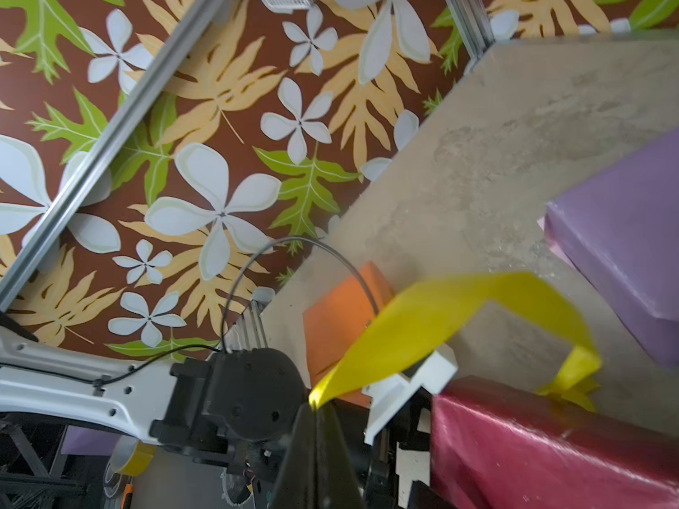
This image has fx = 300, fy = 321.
1. The point at column 662, row 112: less than 30 cm from camera? (Y/N)
N
2. Distance from the point at column 625, row 93 to the point at column 600, row 116? (Unit: centimeters)
3.3 cm
3. What is the depth value of the point at column 56, row 378? (Unit: centimeters)
23.0 cm
4. Compute the depth of the point at column 161, row 282 in camera coordinates. (Unit: centimeters)
61.0 cm
5. what depth is the point at column 625, row 93 at
(Unit: centimeters)
40.2 cm
6. Give an estimate of the distance between the point at column 56, row 378 and the point at column 662, row 112. (Unit: centimeters)
65.1 cm
7. Of the point at column 600, row 116 and the point at column 118, row 462, which sits deeper in the scene?
the point at column 118, row 462
